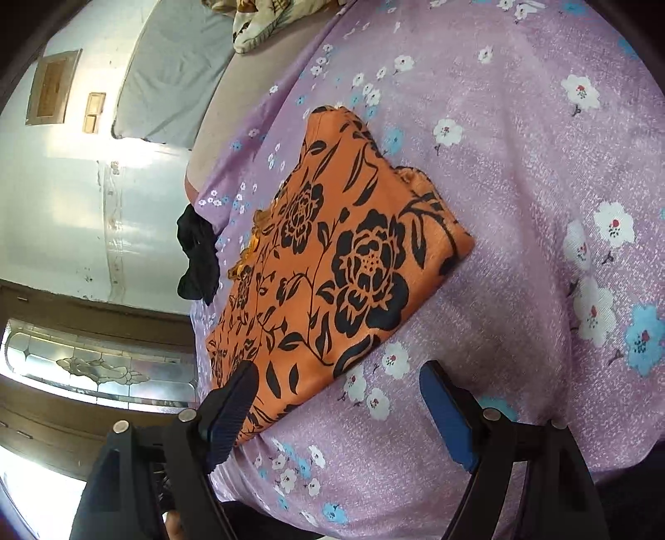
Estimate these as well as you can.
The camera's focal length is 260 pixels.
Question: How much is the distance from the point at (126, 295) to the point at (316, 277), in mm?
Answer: 1467

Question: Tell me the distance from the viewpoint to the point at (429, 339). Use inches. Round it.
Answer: 5

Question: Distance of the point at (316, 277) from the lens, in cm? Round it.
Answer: 20

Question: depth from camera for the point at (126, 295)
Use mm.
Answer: 1079

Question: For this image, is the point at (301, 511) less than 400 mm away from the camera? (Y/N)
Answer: Y

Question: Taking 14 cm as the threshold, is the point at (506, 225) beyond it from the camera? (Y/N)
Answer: N

